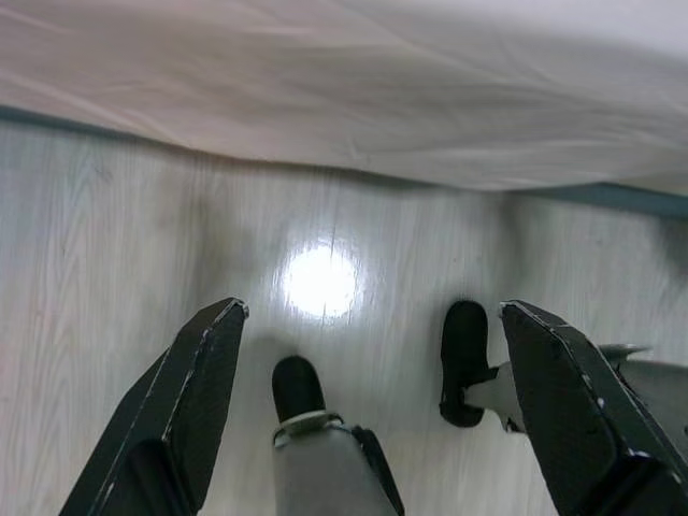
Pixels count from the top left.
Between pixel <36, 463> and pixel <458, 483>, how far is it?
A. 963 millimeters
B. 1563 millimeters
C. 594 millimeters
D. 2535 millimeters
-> C
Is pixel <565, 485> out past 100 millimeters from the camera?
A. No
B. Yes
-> A
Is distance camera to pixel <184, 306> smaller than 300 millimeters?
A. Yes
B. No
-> B
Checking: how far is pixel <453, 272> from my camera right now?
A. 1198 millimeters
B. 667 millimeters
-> B
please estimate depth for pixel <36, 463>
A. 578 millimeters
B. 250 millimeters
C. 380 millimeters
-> A
